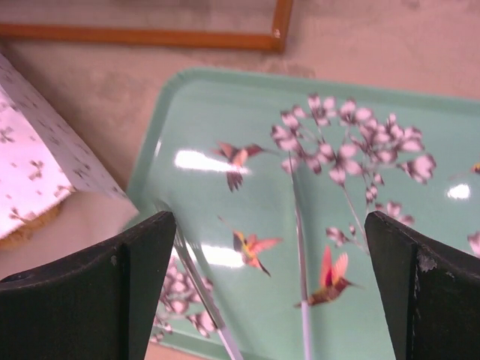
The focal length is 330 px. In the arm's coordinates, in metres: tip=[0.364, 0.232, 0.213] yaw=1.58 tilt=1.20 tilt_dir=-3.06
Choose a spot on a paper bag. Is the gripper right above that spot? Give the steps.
Paper bag: pixel (22, 161)
Going straight down, the gripper lands at: (302, 255)
Error right in the picture: about -0.217 m
Error up in the picture: about 0.066 m
Picture right, in the arm's axes = (cos(yaw), sin(yaw)) = (cos(1.58), sin(1.58)) = (-0.009, 1.000)
Picture up, in the arm's axes = (-sin(yaw), cos(yaw)) = (-1.000, -0.009)
Move = error right * picture right + error up * picture up = -0.217 * (-0.009, 1.000) + 0.066 * (-1.000, -0.009) = (-0.064, -0.218) m
Target = tip + move = (0.364, 0.232) + (-0.064, -0.218) = (0.300, 0.014) m
Length of the move = sqrt((-0.064)^2 + (-0.218)^2) = 0.227 m
Lined up (within 0.02 m)? 0.227 >= 0.02, so no
